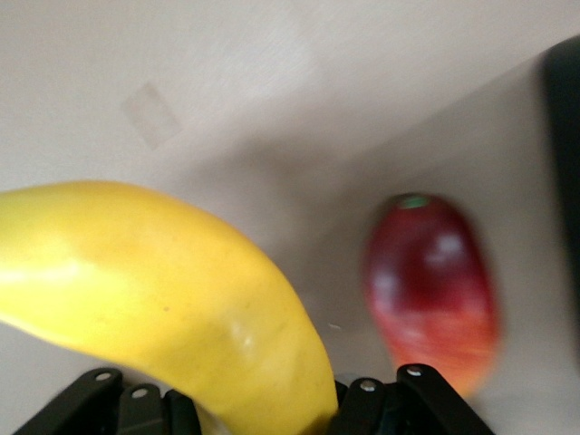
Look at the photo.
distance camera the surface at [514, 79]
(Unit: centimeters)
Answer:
18.1 centimeters
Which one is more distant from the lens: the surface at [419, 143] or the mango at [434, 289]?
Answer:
The surface at [419, 143]
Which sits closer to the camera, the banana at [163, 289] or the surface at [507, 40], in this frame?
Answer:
The banana at [163, 289]
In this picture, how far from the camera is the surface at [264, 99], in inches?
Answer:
7.4 inches
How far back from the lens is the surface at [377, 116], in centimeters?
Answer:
18.9 centimeters
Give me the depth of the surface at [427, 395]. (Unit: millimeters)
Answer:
97 millimeters
